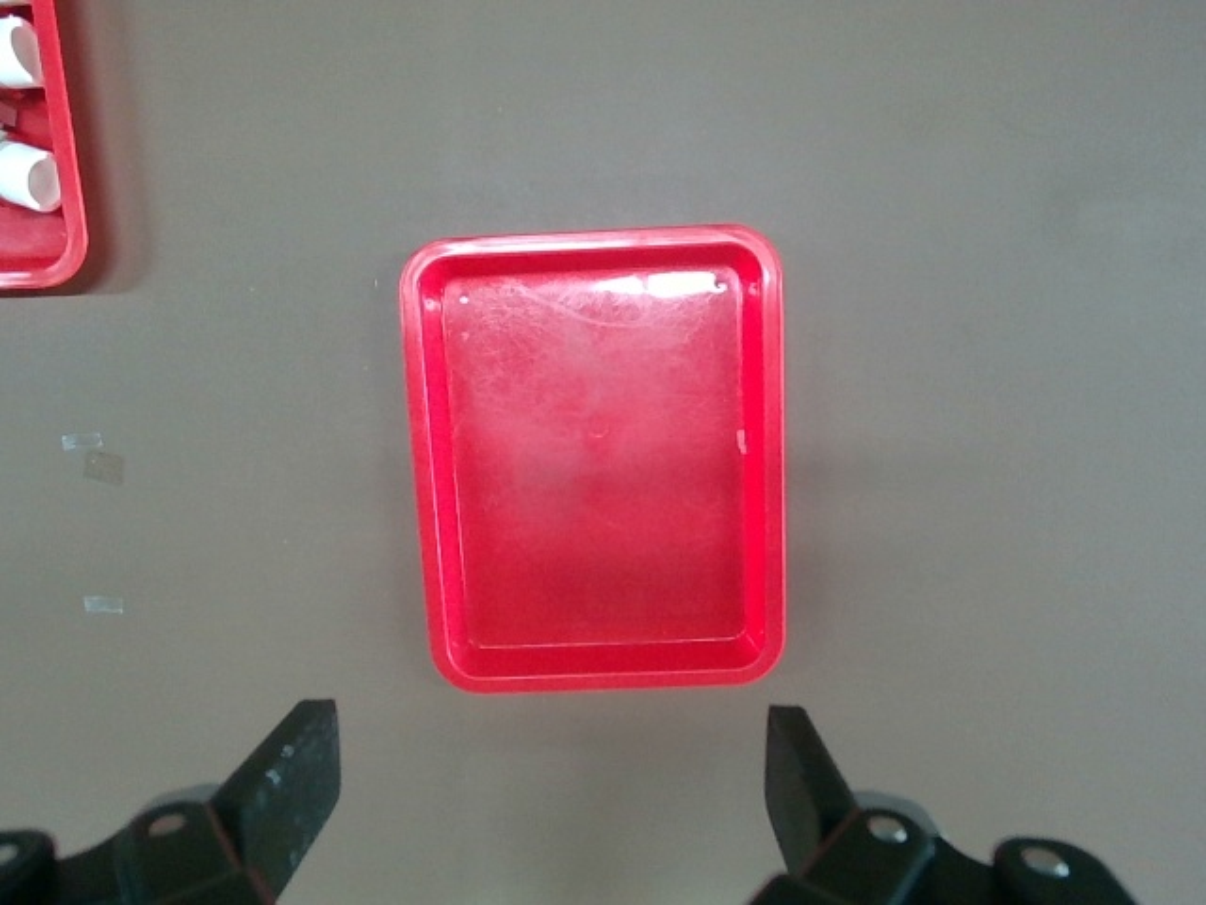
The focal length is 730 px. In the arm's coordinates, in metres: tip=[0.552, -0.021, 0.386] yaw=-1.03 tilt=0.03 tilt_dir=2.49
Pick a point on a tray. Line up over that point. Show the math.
Tray: at (594, 474)
Spot straight below the gripper: (603, 468)
Error right in the image ~ -0.007 m
Error up in the image ~ -0.004 m
Image right, in the arm's axes = (cos(yaw), sin(yaw)) = (cos(-1.03), sin(-1.03)) = (0.515, -0.857)
Image up, in the arm's axes = (-sin(yaw), cos(yaw)) = (0.857, 0.515)
Move = error right * image right + error up * image up = -0.007 * (0.515, -0.857) + (-0.004) * (0.857, 0.515) = (-0.007, 0.004) m
Goal = tip + move = (0.552, -0.021) + (-0.007, 0.004) = (0.545, -0.017) m
Distance to move = sqrt((-0.007)**2 + 0.004**2) = 0.008 m
Lined up already (within 0.02 m)? 0.008 < 0.02, so yes
